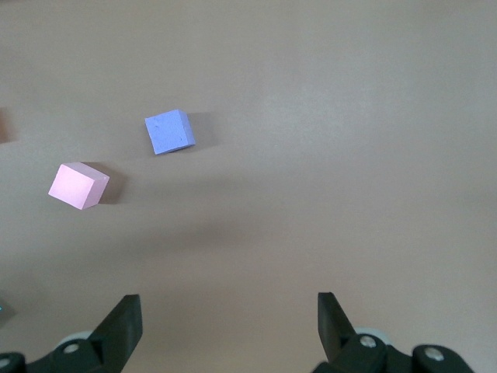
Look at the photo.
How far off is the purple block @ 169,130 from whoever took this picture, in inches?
Approx. 19.5 inches
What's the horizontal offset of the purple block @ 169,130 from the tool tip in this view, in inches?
Left 4.7 inches
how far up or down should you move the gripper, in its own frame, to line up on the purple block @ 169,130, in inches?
Up 4.5 inches
